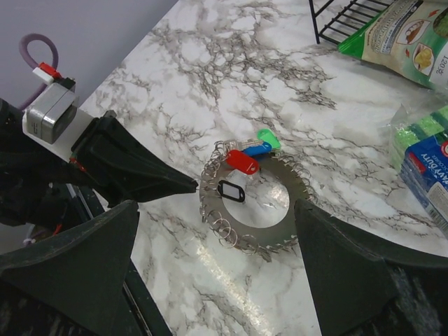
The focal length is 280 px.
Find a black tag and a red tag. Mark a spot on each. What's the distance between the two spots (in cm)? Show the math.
Black tag: pixel (229, 190), depth ≈ 34.9 cm
Red tag: pixel (236, 159), depth ≈ 34.5 cm
Offset in the image plane ≈ 4.1 cm
Depth offset = 34.9 − 34.5 = 0.4 cm
Distance = √(offset in the image plane² + depth offset²) = √(4.1² + 0.4²) = 4.1 cm
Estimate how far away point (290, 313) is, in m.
0.309
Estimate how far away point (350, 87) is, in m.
0.393
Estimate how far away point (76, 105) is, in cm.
26.3
